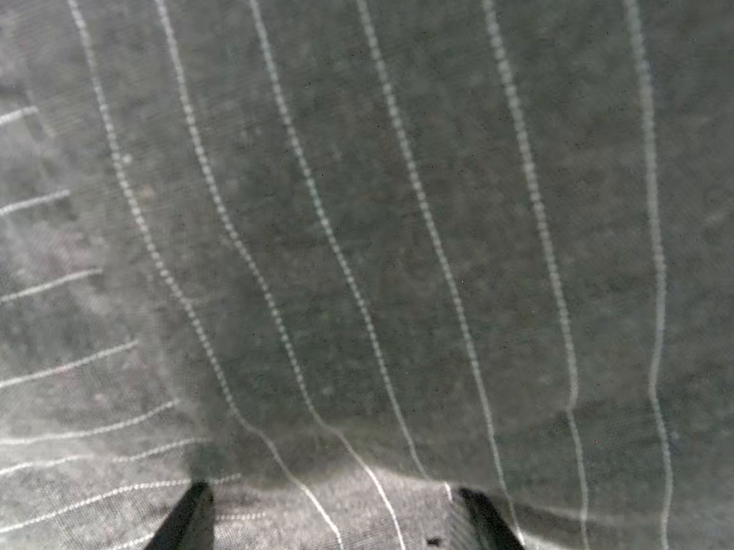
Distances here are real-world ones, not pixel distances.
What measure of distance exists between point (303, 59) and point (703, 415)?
0.269ft

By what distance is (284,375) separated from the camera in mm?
87

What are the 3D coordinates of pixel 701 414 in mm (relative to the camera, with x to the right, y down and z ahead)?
(54, 21, 85)

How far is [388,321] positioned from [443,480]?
0.034 metres

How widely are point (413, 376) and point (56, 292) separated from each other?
0.203ft

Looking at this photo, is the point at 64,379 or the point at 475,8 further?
the point at 64,379

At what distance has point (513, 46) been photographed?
0.198 ft

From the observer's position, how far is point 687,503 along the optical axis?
9.4 cm

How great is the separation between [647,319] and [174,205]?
7.3 cm

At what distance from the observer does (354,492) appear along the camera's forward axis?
0.100 metres

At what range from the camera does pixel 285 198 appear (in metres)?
0.071

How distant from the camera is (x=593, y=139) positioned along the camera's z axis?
0.065 m

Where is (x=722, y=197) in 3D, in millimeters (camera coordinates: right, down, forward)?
(47, -10, 68)

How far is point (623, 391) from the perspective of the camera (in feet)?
0.279

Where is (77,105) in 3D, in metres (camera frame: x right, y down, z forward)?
(-0.040, -0.022, 0.062)

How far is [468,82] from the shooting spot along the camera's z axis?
63 mm

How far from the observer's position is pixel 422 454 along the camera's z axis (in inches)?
3.69

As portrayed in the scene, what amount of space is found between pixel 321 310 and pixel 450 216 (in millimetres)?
26

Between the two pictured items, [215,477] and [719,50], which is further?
[215,477]

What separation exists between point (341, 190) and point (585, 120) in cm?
3.3

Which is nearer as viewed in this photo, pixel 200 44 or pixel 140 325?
pixel 200 44
